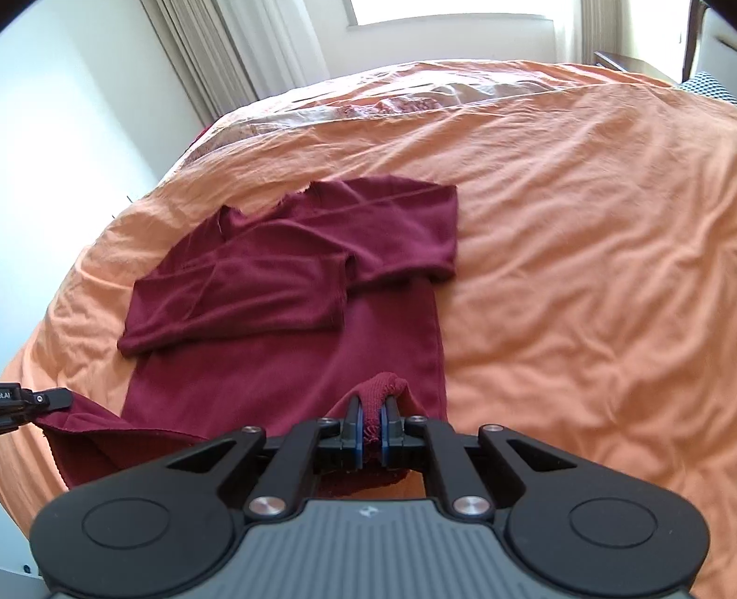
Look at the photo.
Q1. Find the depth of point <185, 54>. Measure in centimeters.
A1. 192.1 centimeters

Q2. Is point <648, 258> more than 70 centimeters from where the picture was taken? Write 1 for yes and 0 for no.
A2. 0

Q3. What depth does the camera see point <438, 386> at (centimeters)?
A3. 29.6 centimeters

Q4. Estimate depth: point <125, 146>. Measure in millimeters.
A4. 1707 millimeters

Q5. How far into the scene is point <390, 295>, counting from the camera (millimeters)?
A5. 363 millimeters

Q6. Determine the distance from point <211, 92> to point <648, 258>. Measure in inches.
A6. 116.3 inches

